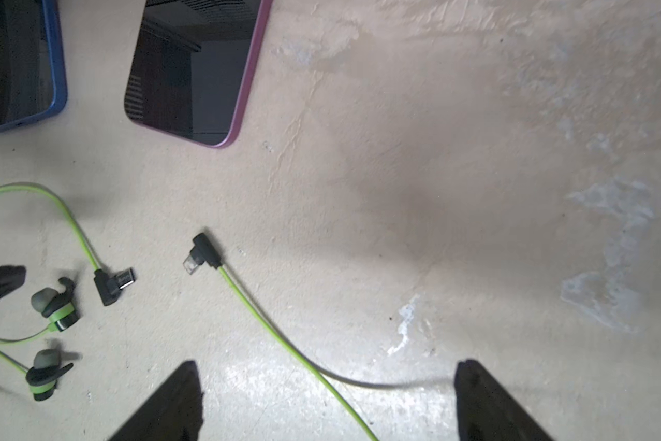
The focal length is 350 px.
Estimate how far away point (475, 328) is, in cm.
16.0
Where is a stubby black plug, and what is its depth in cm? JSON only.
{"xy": [108, 283], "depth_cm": 20.3}
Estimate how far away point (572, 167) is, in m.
0.152
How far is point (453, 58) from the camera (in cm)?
16.5
